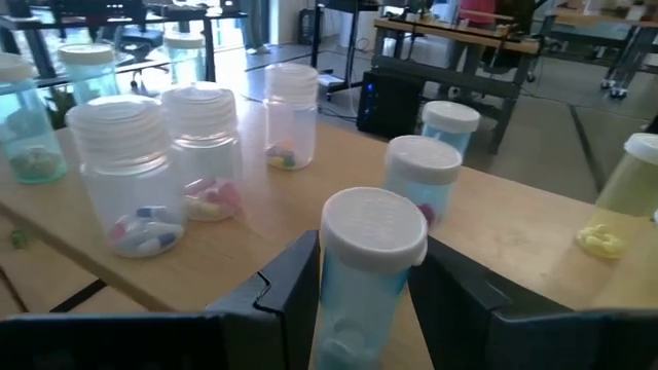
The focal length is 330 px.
I want to know how far the light blue bottle at (371, 269) is from the camera. [m]
Answer:
about 0.08 m
Estimate how far from the lens the surface at (136, 128) is. [m]
Answer:
about 0.12 m
I'd like to know how much farther the surface at (344, 82) is than the surface at (291, 275) from where the camera is. [m]
Answer:
about 3.43 m
what depth is the surface at (584, 63) at
[m]
Answer:
about 4.38 m
The surface at (563, 98) and the surface at (149, 99): which of them is farther from the lens?
Answer:
the surface at (563, 98)
